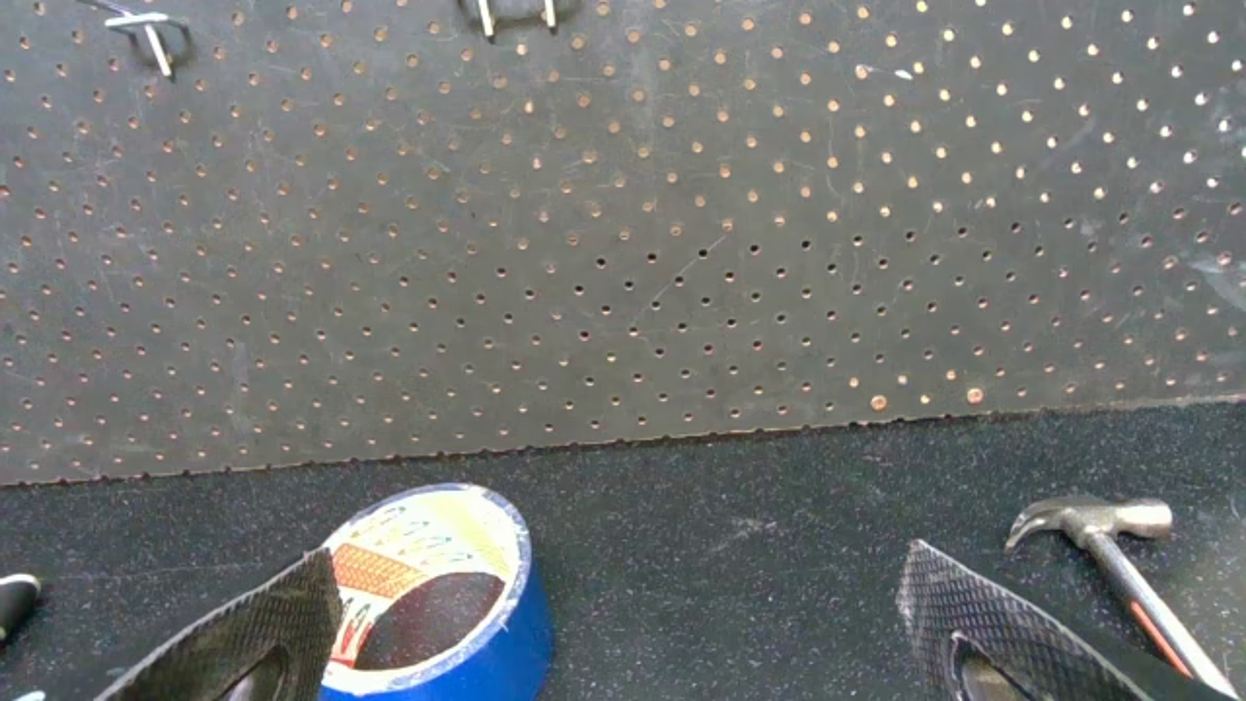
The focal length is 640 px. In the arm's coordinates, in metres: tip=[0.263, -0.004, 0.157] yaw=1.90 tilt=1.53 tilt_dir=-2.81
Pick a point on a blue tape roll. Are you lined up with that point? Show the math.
Blue tape roll: pixel (433, 596)
Going straight down, the gripper lands: below the image
Gap right in the image ≈ -0.098 m
Gap up in the image ≈ 0.115 m
Image right, in the arm's axes = (cos(yaw), sin(yaw)) = (cos(1.90), sin(1.90)) = (-0.323, 0.946)
Image up, in the arm's axes = (-sin(yaw), cos(yaw)) = (-0.946, -0.323)
Move = gap right * image right + gap up * image up = -0.098 * (-0.323, 0.946) + 0.115 * (-0.946, -0.323) = (-0.077, -0.130) m
New position = tip + move = (0.263, -0.004) + (-0.077, -0.130) = (0.186, -0.134) m
Distance to move = sqrt((-0.077)^2 + (-0.130)^2) = 0.151 m
Lined up (within 0.02 m)? 0.151 >= 0.02, so no
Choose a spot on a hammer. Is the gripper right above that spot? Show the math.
Hammer: pixel (1100, 536)
Going straight down, the gripper lands: below the image
Gap right in the image ≈ 0.180 m
Gap up in the image ≈ 0.116 m
Image right, in the arm's axes = (cos(yaw), sin(yaw)) = (cos(1.90), sin(1.90)) = (-0.323, 0.946)
Image up, in the arm's axes = (-sin(yaw), cos(yaw)) = (-0.946, -0.323)
Move = gap right * image right + gap up * image up = 0.180 * (-0.323, 0.946) + 0.116 * (-0.946, -0.323) = (-0.168, 0.133) m
New position = tip + move = (0.263, -0.004) + (-0.168, 0.133) = (0.095, 0.129) m
Distance to move = sqrt((-0.168)^2 + 0.133^2) = 0.214 m
Lined up (within 0.02 m)? 0.214 >= 0.02, so no
